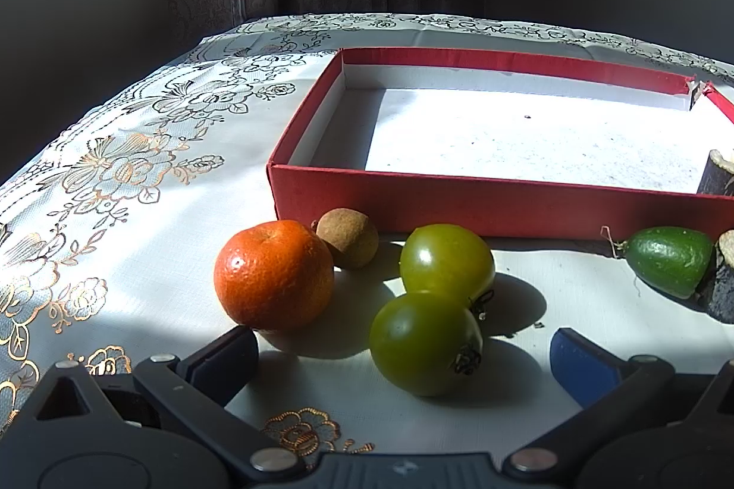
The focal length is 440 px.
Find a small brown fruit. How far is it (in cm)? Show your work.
Position in the image: (348, 238)
Endpoints: (332, 209), (366, 264)
Size in the image = sqrt((366 - 332)**2 + (264 - 209)**2) = 65 px
Physical size ~ 2.6 cm
Depth = focal length * physical size / size in the image = 440 * 2.6 / 65 = 17.6 cm
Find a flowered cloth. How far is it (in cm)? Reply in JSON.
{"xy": [89, 181], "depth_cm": 24.2}
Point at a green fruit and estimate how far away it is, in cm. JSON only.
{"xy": [669, 253], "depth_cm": 16.1}
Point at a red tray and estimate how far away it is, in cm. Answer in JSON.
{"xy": [535, 208], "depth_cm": 18.3}
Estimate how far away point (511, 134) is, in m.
0.280
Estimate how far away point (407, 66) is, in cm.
33.0
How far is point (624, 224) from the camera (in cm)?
18.2
